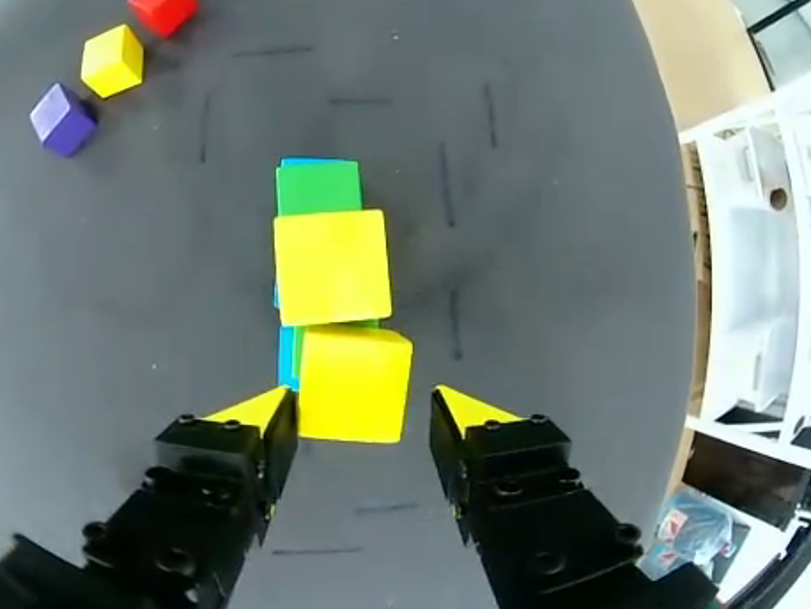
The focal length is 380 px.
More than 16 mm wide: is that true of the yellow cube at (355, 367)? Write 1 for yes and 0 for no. 1
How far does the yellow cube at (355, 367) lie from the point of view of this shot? Estimated at 0.098 m.
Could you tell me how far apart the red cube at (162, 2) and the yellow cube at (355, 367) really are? ~0.224 m
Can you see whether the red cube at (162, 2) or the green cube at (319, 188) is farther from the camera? The red cube is deeper.
